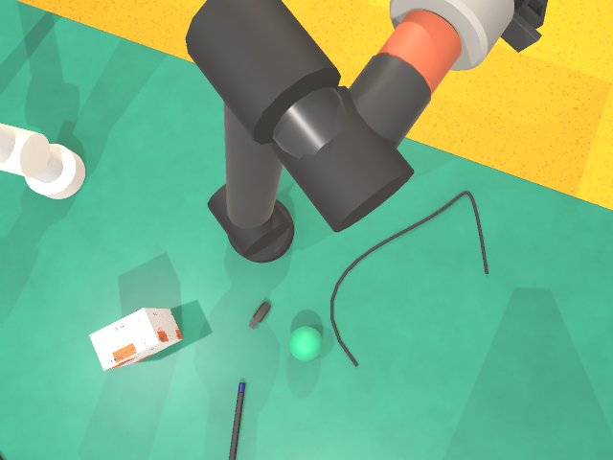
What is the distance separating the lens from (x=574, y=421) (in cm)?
63.4

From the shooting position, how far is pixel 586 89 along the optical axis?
4.847 ft

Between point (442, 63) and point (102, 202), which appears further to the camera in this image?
point (102, 202)

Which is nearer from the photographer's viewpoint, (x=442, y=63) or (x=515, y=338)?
(x=442, y=63)

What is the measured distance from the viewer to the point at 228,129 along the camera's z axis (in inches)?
14.41

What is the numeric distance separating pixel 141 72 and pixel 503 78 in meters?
1.13

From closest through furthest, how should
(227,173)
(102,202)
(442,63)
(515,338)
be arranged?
(442,63) → (227,173) → (515,338) → (102,202)

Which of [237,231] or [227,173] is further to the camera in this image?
[237,231]

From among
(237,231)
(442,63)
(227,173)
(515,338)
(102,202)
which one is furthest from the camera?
(102,202)

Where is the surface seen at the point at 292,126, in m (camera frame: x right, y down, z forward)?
(-0.008, -0.062, 0.306)

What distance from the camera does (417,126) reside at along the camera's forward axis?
1.49 metres

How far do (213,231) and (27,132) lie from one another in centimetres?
25.1

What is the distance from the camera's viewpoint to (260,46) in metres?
0.28

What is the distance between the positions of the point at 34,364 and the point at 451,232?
584 mm

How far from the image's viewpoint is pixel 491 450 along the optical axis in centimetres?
63.3

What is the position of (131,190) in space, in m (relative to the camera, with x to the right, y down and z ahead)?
(-0.245, -0.056, 0.714)

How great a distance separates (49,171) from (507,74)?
51.27 inches

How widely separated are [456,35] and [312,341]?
403mm

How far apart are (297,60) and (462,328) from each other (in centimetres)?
48.4

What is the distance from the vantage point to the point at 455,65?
37.4 cm

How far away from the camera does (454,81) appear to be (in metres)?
1.50

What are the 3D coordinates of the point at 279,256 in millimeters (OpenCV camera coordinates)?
(-36, 35, 672)

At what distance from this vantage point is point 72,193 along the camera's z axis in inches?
27.91
